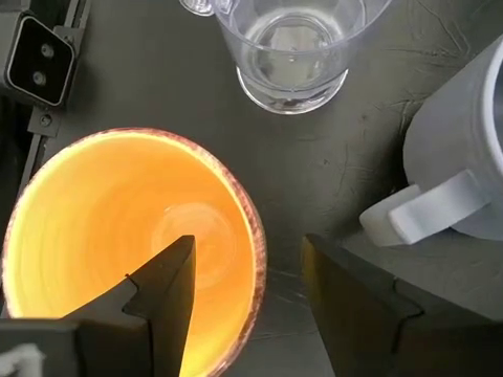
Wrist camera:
Q1. Counting objects from the left edge of the photo, would the handle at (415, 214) be counted before the orange mug?
A1. No.

Q2. Would at least one of these be false in the camera view: 'the orange mug is left of the gripper', 'the gripper is right of the orange mug'?
A2. No.

Q3. If this photo were mirrored side-to-side, on which side of centre would the handle be: right or left?
A3. Left.

